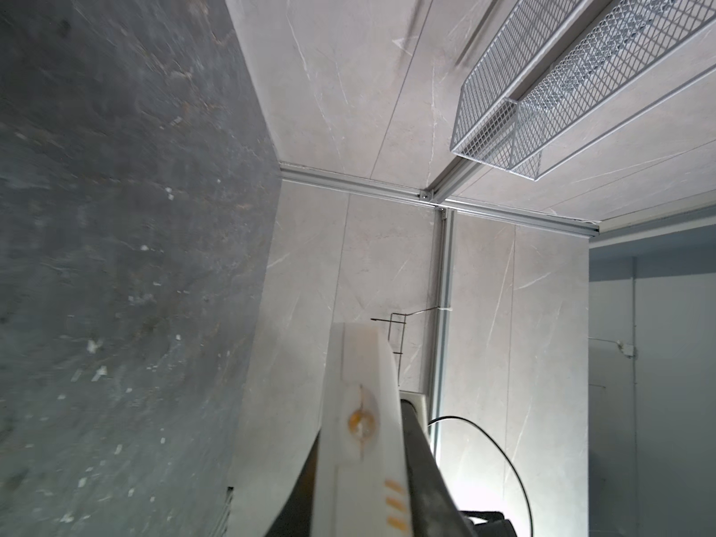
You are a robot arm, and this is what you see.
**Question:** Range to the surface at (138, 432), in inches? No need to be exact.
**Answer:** 12 in.

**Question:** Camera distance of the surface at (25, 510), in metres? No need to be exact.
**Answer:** 0.19 m.

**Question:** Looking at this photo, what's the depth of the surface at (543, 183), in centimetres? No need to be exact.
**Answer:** 68 cm.

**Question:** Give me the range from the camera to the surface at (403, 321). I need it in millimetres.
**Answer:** 825 mm.

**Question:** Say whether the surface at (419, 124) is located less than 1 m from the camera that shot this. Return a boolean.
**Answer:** True

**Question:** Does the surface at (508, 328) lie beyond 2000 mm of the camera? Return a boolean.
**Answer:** False

